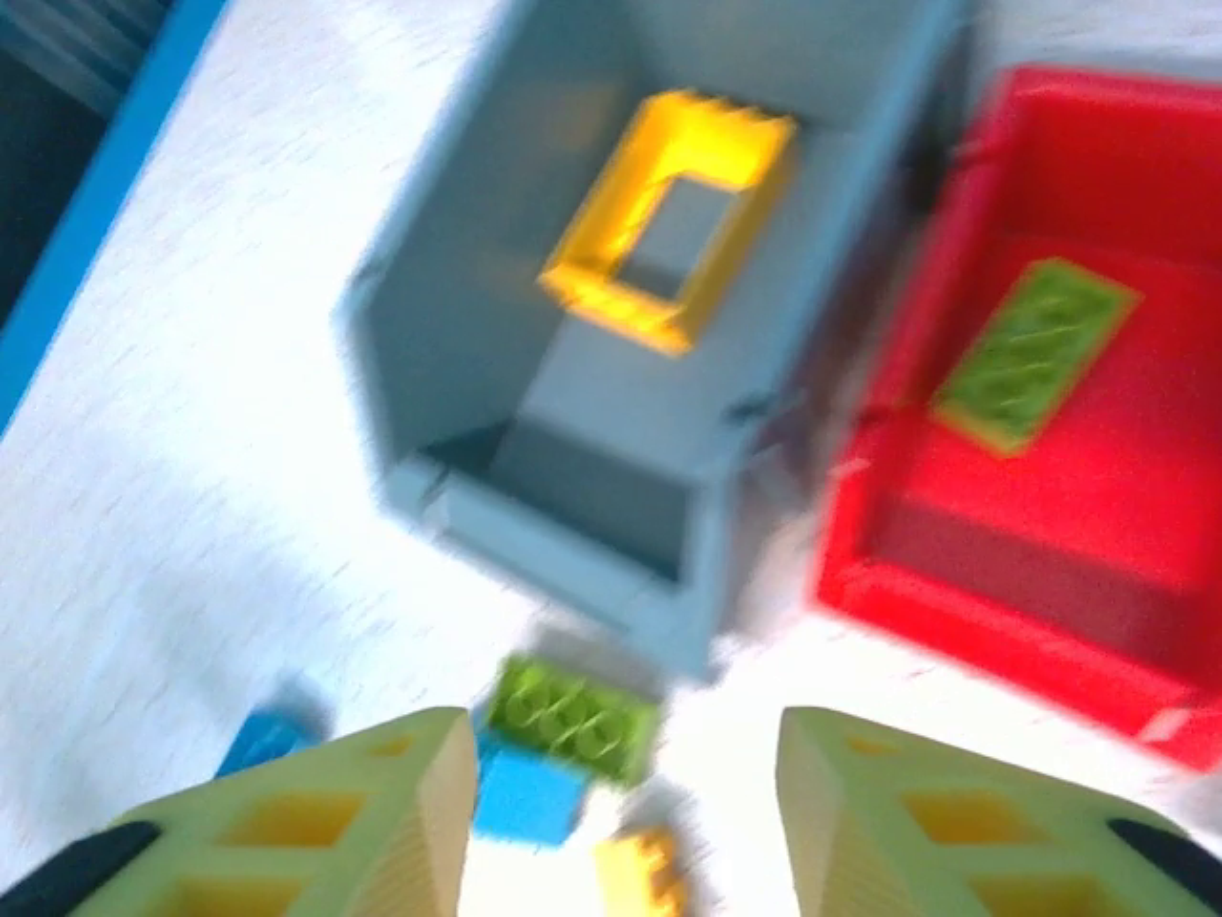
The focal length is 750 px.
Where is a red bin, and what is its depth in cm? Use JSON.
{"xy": [1146, 631], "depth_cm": 24.3}
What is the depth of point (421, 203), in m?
0.254
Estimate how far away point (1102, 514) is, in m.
0.256
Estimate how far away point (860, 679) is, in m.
0.272
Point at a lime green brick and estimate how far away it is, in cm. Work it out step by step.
Pixel: (1033, 354)
Edge pixels: (970, 436), (1091, 274)
Span in pixels = sqrt((1091 - 970)^2 + (436 - 274)^2) = 202 px
Physical span: about 6.8 cm
Depth = focal length * physical span / span in pixels = 750 * 6.8 / 202 = 25.2 cm
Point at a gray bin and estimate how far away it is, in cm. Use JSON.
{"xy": [438, 285], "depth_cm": 27.4}
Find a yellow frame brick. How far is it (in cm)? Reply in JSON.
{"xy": [669, 220], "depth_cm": 34.8}
